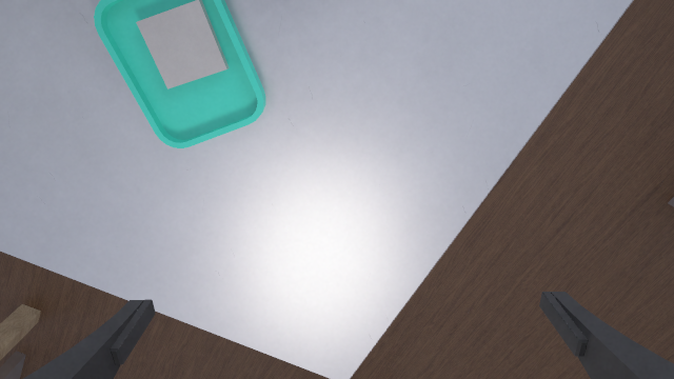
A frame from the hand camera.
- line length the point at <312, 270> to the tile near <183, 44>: 0.23 metres
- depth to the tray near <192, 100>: 0.33 metres
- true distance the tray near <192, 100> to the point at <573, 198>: 1.40 metres
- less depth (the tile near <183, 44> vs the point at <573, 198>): the tile near <183, 44>
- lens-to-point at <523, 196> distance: 1.37 metres
